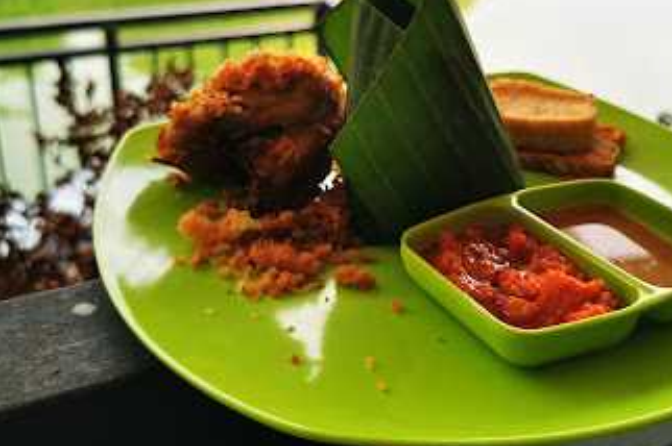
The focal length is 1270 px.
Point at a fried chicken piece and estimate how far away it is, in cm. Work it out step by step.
Pixel: (259, 128)
Edge pixels: (155, 157), (343, 105)
Apparent size = sqrt((343 - 155)**2 + (157 - 105)**2) = 195 px
True size ~ 7.3 cm
Depth = focal length * true size / apparent size = 1270 * 7.3 / 195 = 47.5 cm
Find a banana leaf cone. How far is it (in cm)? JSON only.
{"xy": [414, 103], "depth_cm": 44.6}
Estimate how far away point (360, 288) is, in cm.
40.8
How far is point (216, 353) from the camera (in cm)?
36.9
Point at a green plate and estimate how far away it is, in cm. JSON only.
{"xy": [439, 347], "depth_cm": 38.2}
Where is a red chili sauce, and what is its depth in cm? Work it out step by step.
Pixel: (520, 278)
Edge pixels: (435, 246), (618, 307)
Apparent size = sqrt((618 - 435)**2 + (307 - 246)**2) = 193 px
True size ~ 6.3 cm
Depth = focal length * true size / apparent size = 1270 * 6.3 / 193 = 41.5 cm
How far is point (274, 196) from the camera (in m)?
0.461
